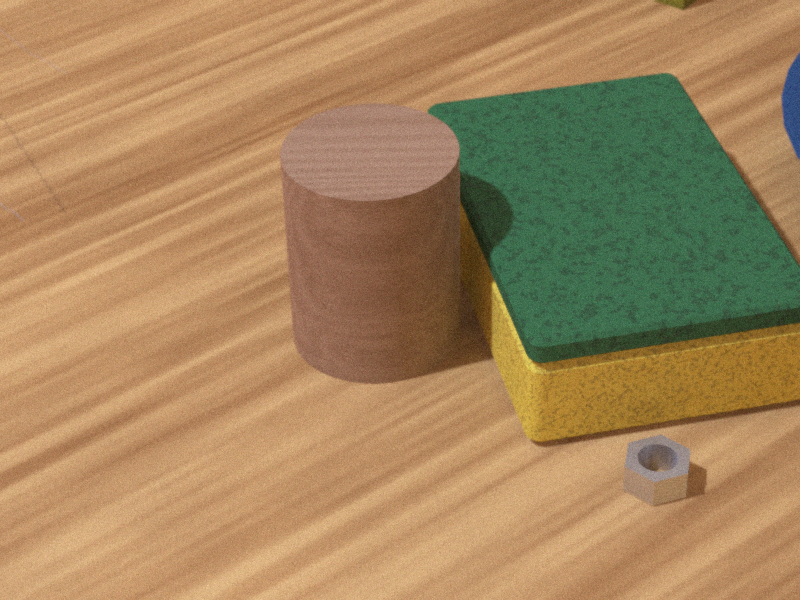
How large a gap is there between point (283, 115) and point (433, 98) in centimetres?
4.1

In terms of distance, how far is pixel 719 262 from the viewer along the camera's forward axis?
414 mm

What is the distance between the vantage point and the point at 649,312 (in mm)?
400

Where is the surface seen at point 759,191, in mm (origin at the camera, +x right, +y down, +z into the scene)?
(90, -27, 485)

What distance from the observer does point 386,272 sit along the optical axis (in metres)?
0.410

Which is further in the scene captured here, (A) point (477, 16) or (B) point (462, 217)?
(A) point (477, 16)

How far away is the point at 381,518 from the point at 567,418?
4.5cm

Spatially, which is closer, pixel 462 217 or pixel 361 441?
pixel 361 441

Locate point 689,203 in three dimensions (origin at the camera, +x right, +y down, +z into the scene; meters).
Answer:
(0.064, -0.021, 0.432)

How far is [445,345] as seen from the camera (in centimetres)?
43.2

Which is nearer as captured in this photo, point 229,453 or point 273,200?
point 229,453

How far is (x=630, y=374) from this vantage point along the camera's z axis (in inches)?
15.87

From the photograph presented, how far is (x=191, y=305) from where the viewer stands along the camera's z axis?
17.84 inches

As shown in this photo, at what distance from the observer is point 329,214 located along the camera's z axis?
1.324ft

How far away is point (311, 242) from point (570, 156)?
0.072 metres

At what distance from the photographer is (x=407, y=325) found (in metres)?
0.421

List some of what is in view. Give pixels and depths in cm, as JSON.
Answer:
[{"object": "nut", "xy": [661, 459], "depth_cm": 40.2}, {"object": "sponge", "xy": [619, 259], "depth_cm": 41.5}]

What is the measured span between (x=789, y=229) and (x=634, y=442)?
0.097 metres
